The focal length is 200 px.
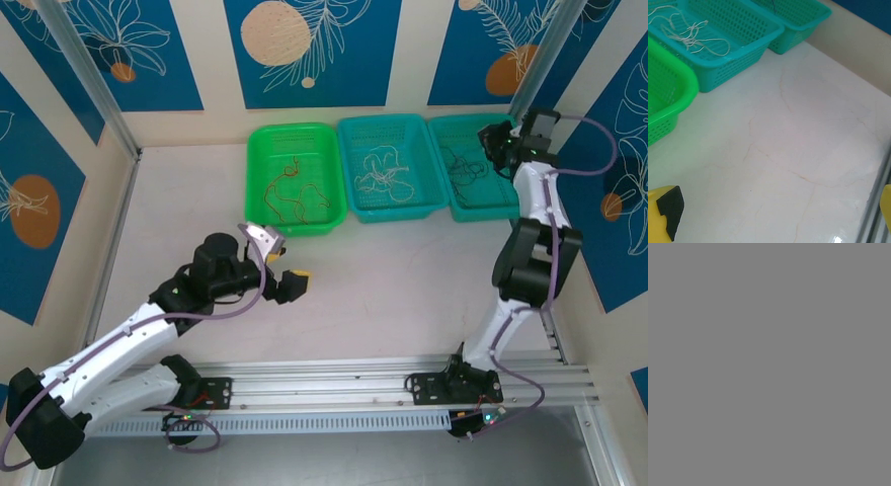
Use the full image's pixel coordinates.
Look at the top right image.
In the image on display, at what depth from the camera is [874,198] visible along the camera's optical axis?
0.362 meters

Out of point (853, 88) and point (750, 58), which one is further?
point (853, 88)

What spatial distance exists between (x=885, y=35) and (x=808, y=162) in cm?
48.1

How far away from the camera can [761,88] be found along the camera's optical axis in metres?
0.466

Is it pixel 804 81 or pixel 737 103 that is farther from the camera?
pixel 804 81

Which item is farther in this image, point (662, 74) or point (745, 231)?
point (662, 74)

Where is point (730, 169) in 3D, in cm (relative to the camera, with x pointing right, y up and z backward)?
(-6.4, -7.8, -32.6)

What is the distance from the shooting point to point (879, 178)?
39.2 cm

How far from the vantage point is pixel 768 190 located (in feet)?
1.053

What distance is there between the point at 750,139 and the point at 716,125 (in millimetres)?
67

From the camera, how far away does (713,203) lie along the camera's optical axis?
0.289 m

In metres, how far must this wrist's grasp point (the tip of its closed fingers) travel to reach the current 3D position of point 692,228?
0.227

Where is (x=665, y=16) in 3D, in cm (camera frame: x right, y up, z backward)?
(-27.2, 27.7, -52.9)

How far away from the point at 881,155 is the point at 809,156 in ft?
0.596

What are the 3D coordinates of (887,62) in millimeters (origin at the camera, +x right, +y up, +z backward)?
(373, 189, -611)

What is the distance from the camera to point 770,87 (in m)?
0.475

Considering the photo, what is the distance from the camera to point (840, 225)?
315 millimetres

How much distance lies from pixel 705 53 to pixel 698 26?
0.378 feet

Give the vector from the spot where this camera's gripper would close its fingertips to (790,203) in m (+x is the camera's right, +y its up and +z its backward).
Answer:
(0.028, -0.096, -0.223)

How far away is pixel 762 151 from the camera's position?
36.3cm

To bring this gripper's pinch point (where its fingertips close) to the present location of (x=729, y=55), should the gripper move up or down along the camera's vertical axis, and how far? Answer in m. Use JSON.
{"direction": "up", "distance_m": 0.146}

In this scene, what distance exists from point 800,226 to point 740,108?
0.244 meters

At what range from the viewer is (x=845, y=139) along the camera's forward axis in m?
0.433

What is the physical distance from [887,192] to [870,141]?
0.404 metres

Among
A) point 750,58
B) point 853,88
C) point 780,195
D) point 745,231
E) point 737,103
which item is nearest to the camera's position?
point 745,231

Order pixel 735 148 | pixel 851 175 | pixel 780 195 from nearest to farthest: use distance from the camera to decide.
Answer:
1. pixel 780 195
2. pixel 735 148
3. pixel 851 175

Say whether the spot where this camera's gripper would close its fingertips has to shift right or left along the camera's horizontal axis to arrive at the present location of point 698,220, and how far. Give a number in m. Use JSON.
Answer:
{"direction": "left", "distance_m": 0.101}
